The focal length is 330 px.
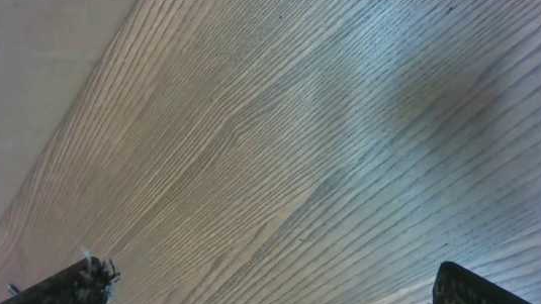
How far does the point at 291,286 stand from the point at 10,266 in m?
0.521

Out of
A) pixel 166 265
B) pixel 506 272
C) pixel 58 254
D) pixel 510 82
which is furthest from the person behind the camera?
pixel 58 254

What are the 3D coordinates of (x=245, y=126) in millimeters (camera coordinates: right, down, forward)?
(-24, -24, 318)

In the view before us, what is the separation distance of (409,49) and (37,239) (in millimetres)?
577

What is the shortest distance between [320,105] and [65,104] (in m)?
0.316

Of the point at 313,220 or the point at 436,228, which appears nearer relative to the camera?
the point at 436,228

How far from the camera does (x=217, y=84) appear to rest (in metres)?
0.319

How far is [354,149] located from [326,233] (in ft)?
0.283

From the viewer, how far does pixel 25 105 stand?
0.360m

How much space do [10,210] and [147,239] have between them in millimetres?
281

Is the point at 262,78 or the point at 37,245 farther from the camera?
the point at 37,245

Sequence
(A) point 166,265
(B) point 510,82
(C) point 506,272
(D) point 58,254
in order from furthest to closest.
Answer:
(D) point 58,254 > (A) point 166,265 > (C) point 506,272 > (B) point 510,82

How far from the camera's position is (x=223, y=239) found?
36.0cm

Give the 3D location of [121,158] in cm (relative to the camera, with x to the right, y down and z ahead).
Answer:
(-17.7, 0.7, 39.4)

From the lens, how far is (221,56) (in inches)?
12.23

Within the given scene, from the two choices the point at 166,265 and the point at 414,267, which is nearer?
the point at 414,267

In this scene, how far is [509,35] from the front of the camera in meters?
0.220

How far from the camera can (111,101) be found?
0.380 meters

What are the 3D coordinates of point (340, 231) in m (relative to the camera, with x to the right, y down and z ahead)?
(0.065, 0.074, 0.302)

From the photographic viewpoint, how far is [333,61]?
0.271 metres

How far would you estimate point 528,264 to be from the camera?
0.805 ft

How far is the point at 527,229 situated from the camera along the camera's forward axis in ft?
0.788

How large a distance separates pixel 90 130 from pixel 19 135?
0.080 m
